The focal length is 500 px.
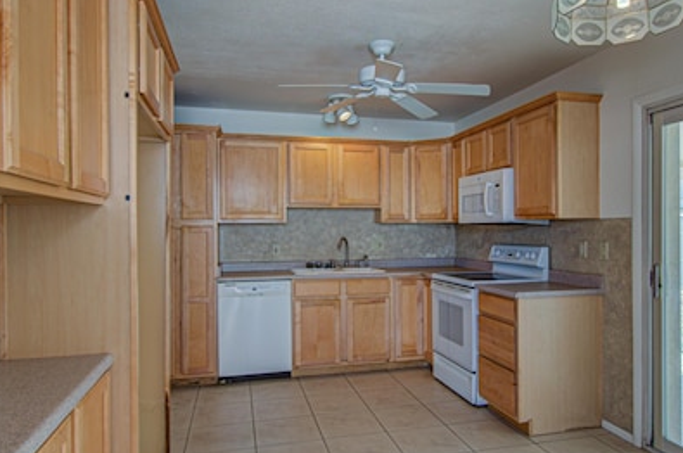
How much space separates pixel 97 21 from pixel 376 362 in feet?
12.1

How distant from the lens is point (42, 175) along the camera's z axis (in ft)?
4.25

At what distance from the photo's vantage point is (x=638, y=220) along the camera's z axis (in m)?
2.95

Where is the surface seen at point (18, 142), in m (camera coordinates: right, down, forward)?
(-0.71, -0.18, 1.15)

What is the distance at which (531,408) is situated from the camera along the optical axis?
3.16 metres

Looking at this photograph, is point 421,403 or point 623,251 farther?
point 421,403

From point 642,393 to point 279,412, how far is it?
7.99 feet

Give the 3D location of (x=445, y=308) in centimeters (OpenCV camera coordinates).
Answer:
(90, 71, 424)

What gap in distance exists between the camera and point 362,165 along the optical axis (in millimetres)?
5002

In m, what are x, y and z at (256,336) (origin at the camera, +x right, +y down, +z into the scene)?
(-0.73, 0.97, 4.48)

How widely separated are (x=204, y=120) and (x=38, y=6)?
3773 mm

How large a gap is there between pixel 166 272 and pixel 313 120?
9.18 ft

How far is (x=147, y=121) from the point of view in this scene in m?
2.40

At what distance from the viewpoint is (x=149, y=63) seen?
224 centimetres

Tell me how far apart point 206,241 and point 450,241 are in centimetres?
268

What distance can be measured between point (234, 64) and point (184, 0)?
1.01 metres

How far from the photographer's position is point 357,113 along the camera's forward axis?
201 inches

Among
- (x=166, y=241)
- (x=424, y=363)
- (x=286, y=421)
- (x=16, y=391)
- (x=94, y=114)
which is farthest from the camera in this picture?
(x=424, y=363)

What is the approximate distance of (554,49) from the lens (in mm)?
3285

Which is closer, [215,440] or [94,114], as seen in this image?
[94,114]

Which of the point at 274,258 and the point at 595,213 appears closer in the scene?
the point at 595,213

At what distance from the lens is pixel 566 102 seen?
10.7 ft

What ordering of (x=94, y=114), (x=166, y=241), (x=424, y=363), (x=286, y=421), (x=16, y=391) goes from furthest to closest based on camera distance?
1. (x=424, y=363)
2. (x=286, y=421)
3. (x=166, y=241)
4. (x=94, y=114)
5. (x=16, y=391)
